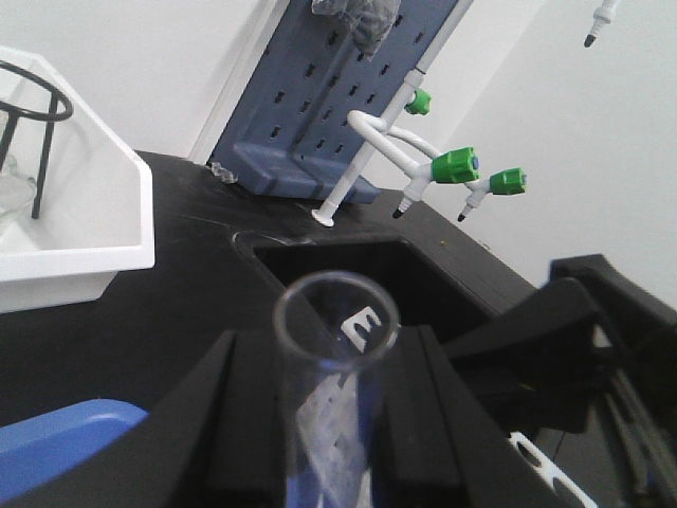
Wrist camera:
Could you tell me how far apart pixel (559, 381) and pixel (202, 466) really are? Measure in centimetres.
Around 13 cm.
Looking at this photo, what's the depth of pixel (76, 422)? Measure in centimetres.
I'd estimate 29 cm.
i need the depth for pixel (73, 142)
Measure in centimetres.
Close to 43 cm.
Depth estimate for pixel (60, 398), please. Measure in centimetres.
33 cm, roughly.
